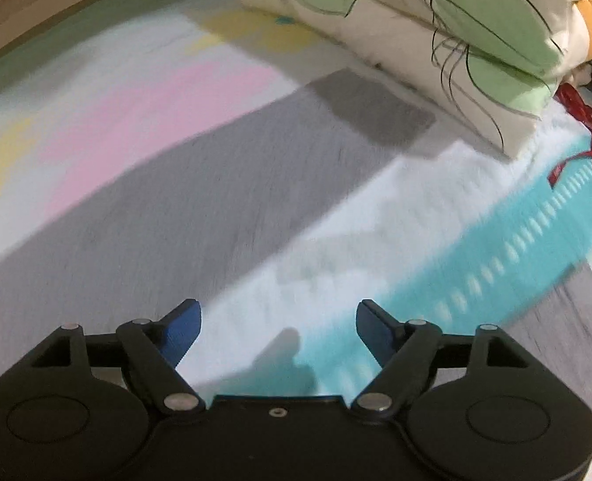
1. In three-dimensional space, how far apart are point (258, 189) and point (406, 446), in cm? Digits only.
22.8
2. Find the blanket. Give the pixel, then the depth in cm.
(363, 228), 23.3 centimeters
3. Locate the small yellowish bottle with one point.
can't see any small yellowish bottle
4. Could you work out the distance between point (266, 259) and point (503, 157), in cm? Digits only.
24.1
